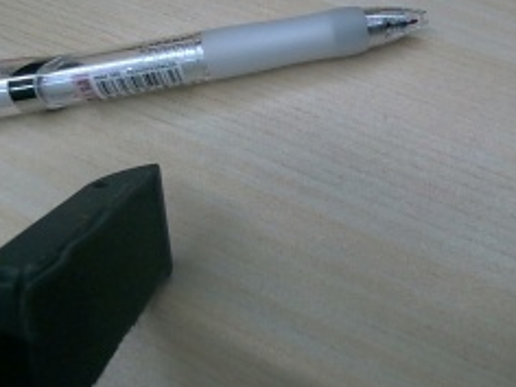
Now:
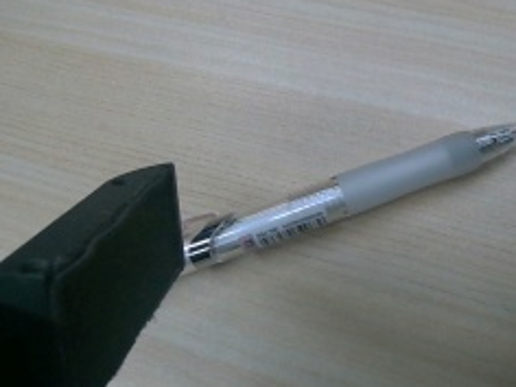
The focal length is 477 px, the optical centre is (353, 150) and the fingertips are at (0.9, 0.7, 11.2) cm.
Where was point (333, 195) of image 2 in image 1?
[193, 51]
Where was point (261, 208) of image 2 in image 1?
[106, 53]
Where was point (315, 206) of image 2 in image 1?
[170, 58]
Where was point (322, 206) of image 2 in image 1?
[178, 60]
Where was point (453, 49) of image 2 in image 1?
out of view
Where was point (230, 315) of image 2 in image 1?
[48, 169]
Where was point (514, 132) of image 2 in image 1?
[411, 19]
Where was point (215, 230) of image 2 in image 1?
[44, 66]
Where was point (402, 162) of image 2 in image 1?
[279, 28]
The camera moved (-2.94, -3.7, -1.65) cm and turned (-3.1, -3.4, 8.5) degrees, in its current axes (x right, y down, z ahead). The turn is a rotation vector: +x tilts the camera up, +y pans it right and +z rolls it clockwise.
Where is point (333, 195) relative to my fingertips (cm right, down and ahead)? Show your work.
Match in image 1: (193, 51)
Lens distortion: small
Without the rotation = (193, 51) rotated by (3.1, 3.4, -8.5) degrees = (208, 49)
Shift in y = 49 - 195 = -146 px
Pixels from centre = 49 - 150 = -101 px
Depth = (focal length * move down - pixels from centre * move ahead) / shift = (477 * (-3.7) - (-101) * (-1.65)) / (-146) = (-1764.9 - 166.65) / (-146) = -1931.55 / (-146) = 13.2 cm
Right of the camera = (x - centre x) * depth / focal length = (333 - 353) * 13.2 / 477 = -0.6 cm
Down from the camera = (y - centre y) * depth / focal length = (195 - 150) * 13.2 / 477 = 1.2 cm
From the fingertips = (right, down, depth) - fingertips = (-0.6, 1.2, 13.2) - (0.9, 0.7, 11.2) = (-1.5, 0.5, 2.0) cm
If I closed now, would that point be between the fingertips? no
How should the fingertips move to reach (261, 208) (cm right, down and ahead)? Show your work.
Match in image 1: (106, 53)
Lens distortion: small
Without the rotation = (106, 53) rotated by (3.1, 3.4, -8.5) degrees = (125, 64)
Shift in y = 64 - 208 = -144 px
Pixels from centre = 64 - 150 = -86 px
Depth = (focal length * move down - pixels from centre * move ahead) / shift = (477 * (-3.7) - (-86) * (-1.65)) / (-144) = (-1764.9 - 141.9) / (-144) = -1906.8 / (-144) = 13.2 cm
Right of the camera = (x - centre x) * depth / focal length = (261 - 353) * 13.2 / 477 = -2.5 cm
Down from the camera = (y - centre y) * depth / focal length = (208 - 150) * 13.2 / 477 = 1.6 cm
From the fingertips = (right, down, depth) - fingertips = (-2.5, 1.6, 13.2) - (0.9, 0.7, 11.2) = (-3.4, 0.9, 2.0) cm
If I closed now, would that point be between the fingertips? no
